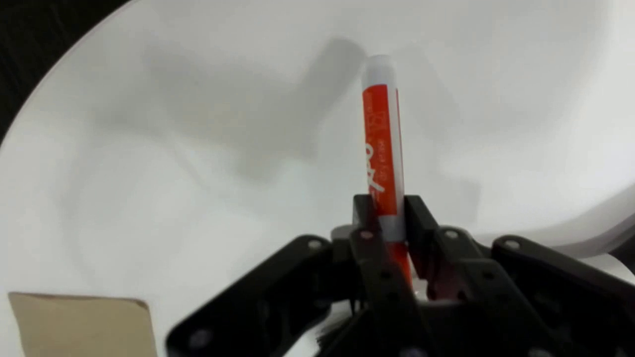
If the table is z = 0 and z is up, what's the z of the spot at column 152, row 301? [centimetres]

0.0 cm

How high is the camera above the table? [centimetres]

21.3 cm

